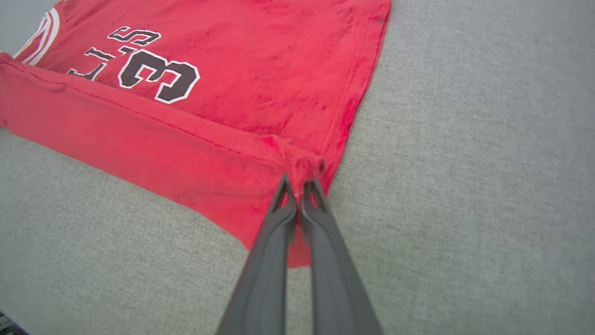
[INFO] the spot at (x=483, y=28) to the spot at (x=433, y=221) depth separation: 6.0 centimeters
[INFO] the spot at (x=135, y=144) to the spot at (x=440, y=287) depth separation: 5.5 centimeters
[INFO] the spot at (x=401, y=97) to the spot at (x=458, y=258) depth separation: 4.4 centimeters
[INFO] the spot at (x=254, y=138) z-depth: 16.2 centimeters
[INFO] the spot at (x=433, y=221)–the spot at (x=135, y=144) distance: 22.6 centimeters
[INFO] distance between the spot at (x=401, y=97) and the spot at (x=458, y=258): 11.8 centimeters
